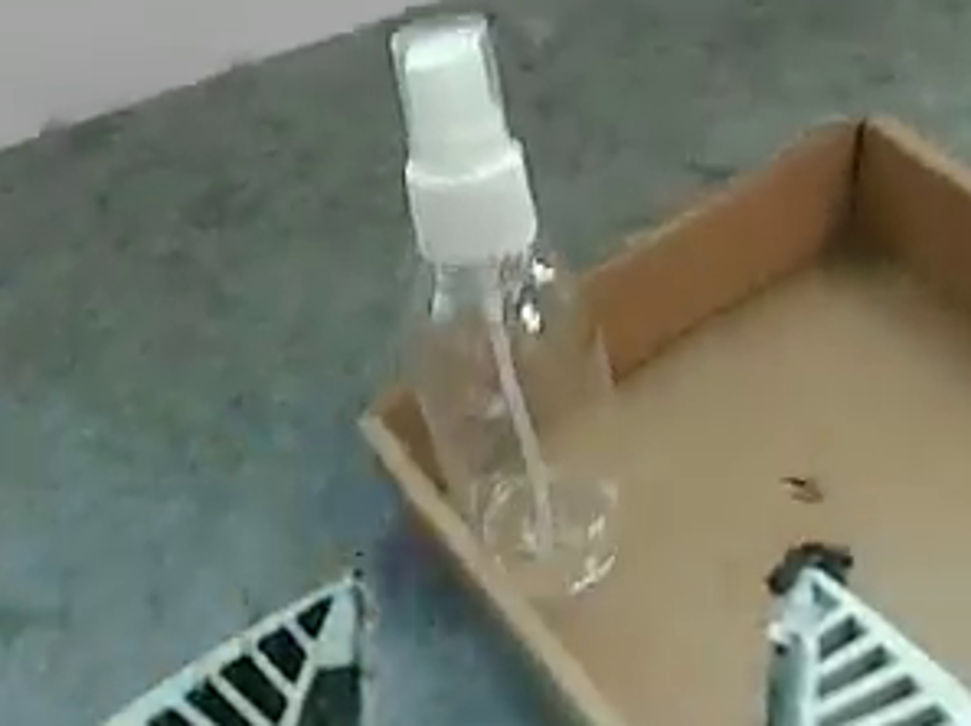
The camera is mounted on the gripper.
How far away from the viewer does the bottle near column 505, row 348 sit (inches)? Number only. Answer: 11.5
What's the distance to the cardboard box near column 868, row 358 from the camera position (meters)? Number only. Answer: 0.373
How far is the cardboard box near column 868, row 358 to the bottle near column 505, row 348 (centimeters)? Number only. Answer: 12.7
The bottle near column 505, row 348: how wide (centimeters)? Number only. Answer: 3.5
